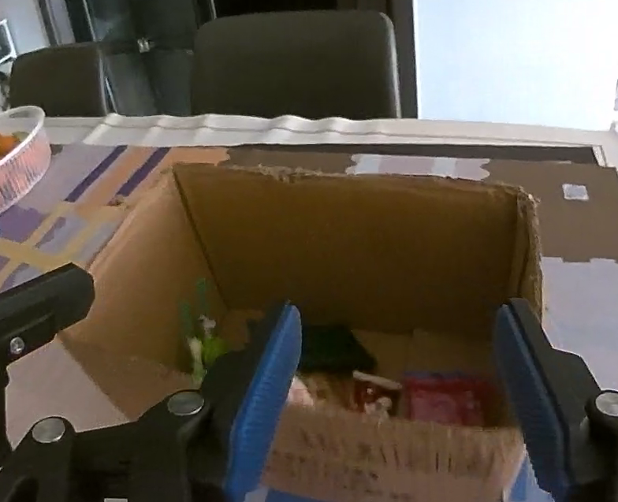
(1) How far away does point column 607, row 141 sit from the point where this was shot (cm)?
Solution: 51.0
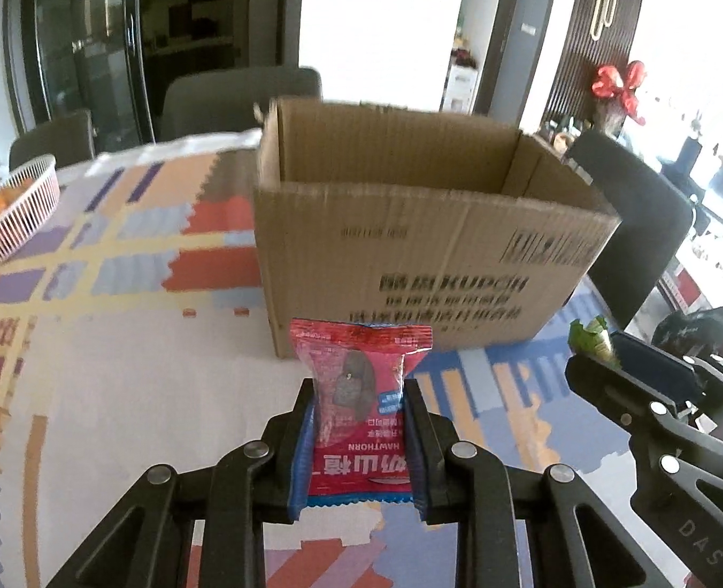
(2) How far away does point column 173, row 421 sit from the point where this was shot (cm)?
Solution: 20.0
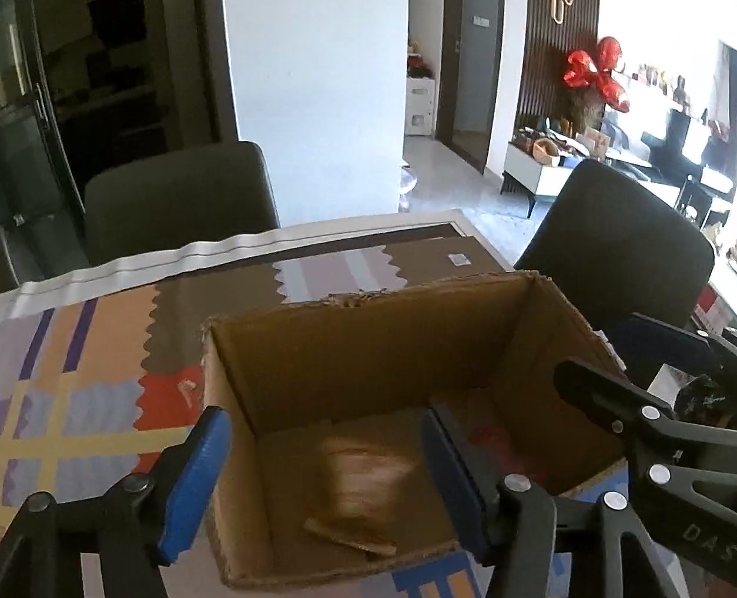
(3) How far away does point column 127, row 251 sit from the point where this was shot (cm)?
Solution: 56.2
